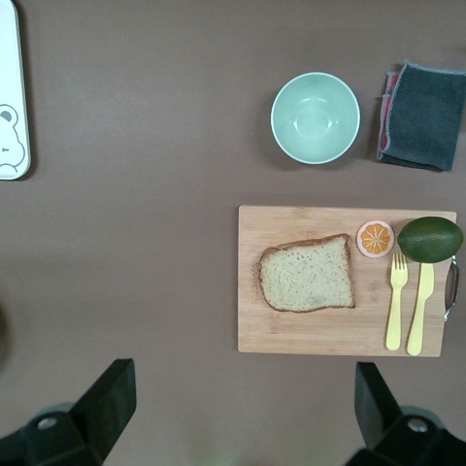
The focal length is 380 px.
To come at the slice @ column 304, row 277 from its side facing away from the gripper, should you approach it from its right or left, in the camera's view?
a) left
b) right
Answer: b) right
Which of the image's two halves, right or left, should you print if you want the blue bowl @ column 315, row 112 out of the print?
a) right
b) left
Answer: b) left
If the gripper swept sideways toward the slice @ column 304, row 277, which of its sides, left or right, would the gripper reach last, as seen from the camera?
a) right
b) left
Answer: a) right
